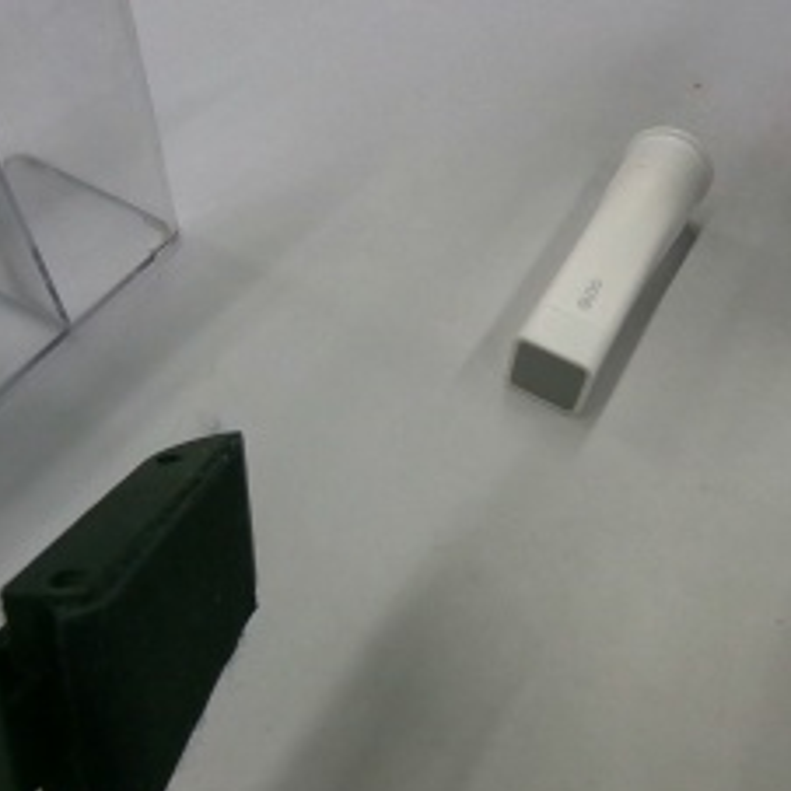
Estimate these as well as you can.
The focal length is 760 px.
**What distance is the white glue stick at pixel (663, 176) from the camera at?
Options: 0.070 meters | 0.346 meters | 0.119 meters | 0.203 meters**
0.203 meters

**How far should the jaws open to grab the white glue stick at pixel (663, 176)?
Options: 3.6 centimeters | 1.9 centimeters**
1.9 centimeters

